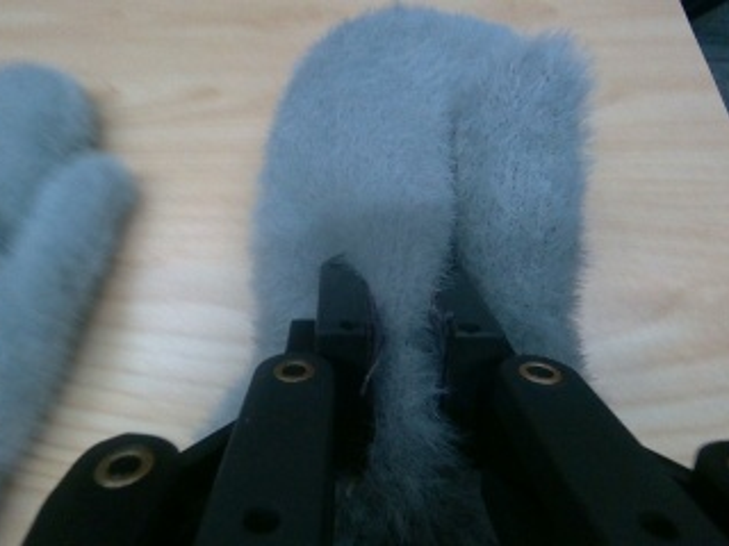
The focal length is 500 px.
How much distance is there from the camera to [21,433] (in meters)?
0.140

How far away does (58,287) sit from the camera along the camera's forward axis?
0.507ft

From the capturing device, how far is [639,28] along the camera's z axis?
0.814 feet

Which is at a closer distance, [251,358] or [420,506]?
[420,506]

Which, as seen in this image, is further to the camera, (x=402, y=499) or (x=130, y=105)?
(x=130, y=105)

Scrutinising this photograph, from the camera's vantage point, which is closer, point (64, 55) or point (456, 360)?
point (456, 360)

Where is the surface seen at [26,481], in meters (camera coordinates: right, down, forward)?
(-0.104, 0.064, 0.146)

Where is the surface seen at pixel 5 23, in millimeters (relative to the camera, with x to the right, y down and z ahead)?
(-200, -139, 263)

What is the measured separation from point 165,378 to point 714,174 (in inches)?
8.72

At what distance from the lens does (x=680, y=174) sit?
20.2 centimetres

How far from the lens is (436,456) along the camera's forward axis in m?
0.078

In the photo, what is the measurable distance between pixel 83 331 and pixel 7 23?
20.9 cm

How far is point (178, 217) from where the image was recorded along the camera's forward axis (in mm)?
195

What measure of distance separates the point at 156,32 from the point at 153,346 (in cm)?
18.1

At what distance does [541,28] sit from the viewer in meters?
0.249

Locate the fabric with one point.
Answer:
[404, 342]

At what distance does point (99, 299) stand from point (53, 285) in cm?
2.4

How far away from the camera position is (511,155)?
0.377ft
